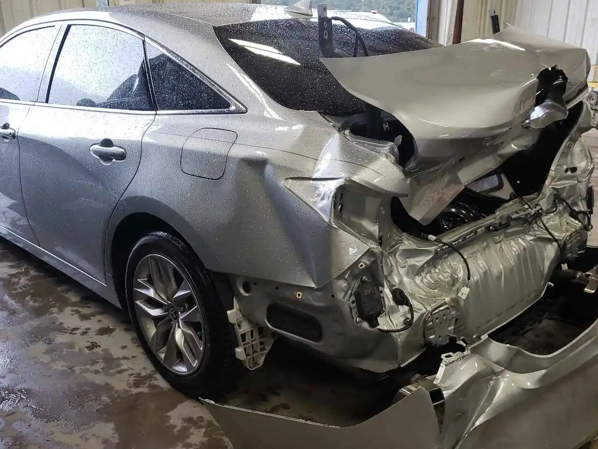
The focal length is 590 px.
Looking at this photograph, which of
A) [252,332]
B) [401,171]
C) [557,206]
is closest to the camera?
[401,171]

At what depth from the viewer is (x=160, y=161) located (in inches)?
83.6

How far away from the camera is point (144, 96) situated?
231 centimetres

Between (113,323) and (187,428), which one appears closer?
(187,428)

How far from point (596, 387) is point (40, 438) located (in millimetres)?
2004

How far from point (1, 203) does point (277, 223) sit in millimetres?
2187

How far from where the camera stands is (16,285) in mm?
3477

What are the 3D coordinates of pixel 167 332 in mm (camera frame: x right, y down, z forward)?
(-548, 452, 2436)

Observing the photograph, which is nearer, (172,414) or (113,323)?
(172,414)

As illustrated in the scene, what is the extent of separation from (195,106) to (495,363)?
1338mm

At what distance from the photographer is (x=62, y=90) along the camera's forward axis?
274cm

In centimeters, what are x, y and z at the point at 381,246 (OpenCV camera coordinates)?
(25, 7, 176)

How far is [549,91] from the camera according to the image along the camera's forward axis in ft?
7.51

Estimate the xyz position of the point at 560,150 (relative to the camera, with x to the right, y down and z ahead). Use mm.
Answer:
(1140, -322, 2595)

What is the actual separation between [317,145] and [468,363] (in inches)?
30.4

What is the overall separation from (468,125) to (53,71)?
80.6 inches

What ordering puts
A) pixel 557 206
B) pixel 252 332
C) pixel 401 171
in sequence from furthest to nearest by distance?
pixel 557 206 → pixel 252 332 → pixel 401 171

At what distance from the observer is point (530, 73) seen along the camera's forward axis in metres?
1.99

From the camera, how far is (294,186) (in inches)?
68.1

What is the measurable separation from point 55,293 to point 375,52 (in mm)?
2231

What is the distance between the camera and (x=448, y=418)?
1.59m

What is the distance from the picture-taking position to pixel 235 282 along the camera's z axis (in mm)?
2020

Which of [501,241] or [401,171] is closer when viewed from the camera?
[401,171]
